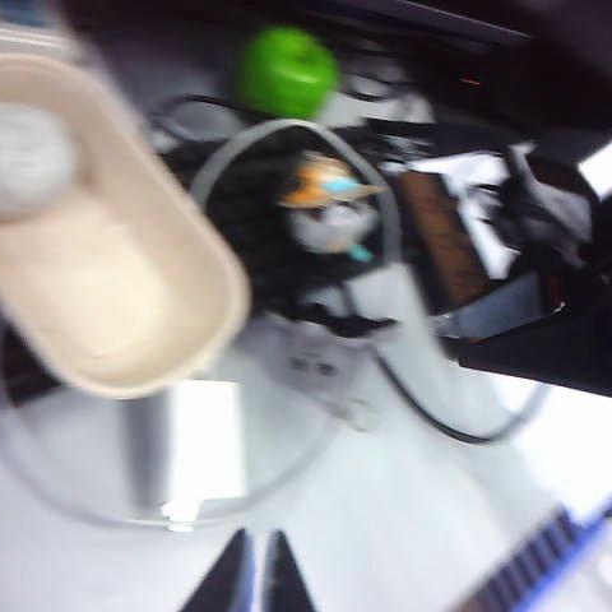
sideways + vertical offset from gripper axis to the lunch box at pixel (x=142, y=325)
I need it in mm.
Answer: left by 94 mm / down by 92 mm
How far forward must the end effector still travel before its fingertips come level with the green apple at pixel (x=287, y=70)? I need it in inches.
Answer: 17 in
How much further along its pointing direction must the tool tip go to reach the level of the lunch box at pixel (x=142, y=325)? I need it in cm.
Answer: 22 cm
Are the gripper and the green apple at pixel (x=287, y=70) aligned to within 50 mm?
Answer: yep
